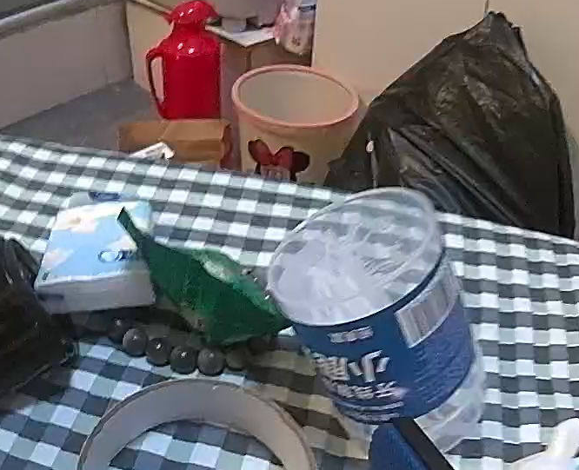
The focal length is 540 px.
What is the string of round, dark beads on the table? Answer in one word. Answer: Bracelet
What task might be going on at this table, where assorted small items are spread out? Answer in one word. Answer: Tidying
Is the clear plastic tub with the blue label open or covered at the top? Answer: It looks open at the top, with no lid on it.
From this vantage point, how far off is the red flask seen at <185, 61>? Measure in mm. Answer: 968
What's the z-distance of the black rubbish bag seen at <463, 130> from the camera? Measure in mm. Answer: 723
